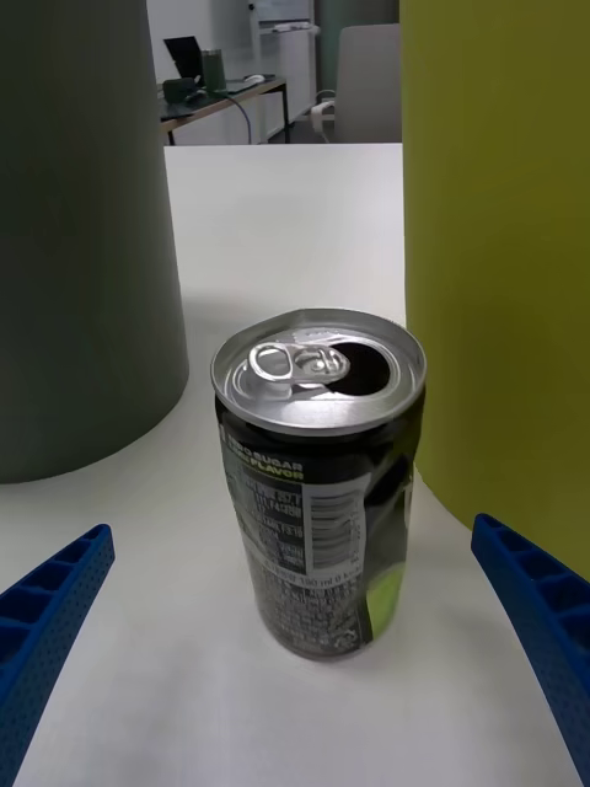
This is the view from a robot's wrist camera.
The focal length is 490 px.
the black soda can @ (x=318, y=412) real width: 46 millimetres
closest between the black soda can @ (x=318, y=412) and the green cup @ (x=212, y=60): the black soda can
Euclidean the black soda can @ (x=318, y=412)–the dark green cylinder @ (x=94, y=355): 150 millimetres
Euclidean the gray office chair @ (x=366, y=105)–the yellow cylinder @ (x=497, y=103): 2154 millimetres
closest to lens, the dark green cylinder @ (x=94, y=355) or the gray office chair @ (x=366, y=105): the dark green cylinder
